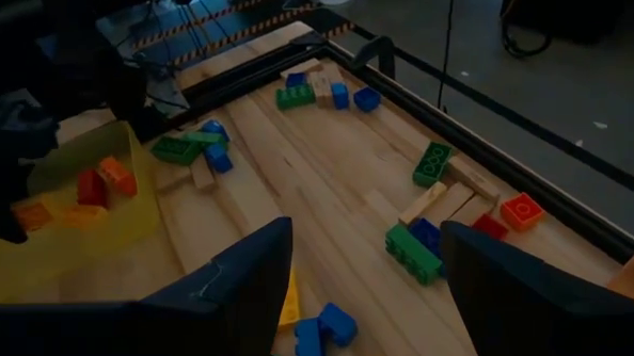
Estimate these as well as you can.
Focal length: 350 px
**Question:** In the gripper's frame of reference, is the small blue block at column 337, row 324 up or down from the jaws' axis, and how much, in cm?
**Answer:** down by 18.8 centimetres

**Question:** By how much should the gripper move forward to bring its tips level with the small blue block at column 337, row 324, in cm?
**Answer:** roughly 15.5 centimetres

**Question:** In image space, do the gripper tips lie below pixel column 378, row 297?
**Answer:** no

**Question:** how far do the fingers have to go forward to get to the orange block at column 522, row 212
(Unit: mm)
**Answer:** roughly 250 millimetres

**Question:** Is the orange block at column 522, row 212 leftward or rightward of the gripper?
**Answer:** right

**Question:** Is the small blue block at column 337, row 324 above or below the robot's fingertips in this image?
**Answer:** below

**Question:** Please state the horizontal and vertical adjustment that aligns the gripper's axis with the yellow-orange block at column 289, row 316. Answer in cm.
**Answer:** left by 5.8 centimetres / down by 19.7 centimetres

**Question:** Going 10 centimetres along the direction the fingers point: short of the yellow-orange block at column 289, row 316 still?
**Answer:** yes

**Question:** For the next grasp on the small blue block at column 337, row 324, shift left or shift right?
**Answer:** left

